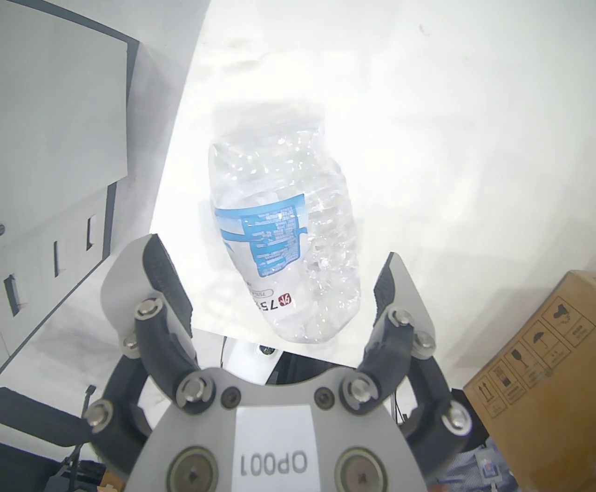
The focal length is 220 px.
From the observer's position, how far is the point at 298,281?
0.448 ft

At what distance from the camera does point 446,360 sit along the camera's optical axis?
11.48 inches

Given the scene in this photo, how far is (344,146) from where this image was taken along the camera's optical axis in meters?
0.147

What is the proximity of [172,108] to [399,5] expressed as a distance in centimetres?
72.4

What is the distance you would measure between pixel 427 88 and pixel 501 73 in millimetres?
52

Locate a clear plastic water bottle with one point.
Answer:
[279, 205]

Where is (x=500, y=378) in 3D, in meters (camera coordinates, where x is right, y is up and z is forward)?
(0.296, -0.184, 0.278)

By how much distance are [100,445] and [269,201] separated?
0.351ft

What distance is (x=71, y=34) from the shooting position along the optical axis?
34.1 cm

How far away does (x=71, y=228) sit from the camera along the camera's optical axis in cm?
58.8

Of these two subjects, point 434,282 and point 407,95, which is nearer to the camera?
point 407,95

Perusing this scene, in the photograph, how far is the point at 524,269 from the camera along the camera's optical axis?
0.709ft

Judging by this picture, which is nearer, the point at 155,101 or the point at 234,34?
the point at 234,34

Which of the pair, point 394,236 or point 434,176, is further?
point 394,236

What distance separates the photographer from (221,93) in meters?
0.128

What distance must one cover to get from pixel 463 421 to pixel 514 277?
24.3cm

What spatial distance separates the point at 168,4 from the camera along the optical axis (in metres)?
0.519

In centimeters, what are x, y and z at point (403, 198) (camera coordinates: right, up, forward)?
(9.3, 3.4, 16.9)
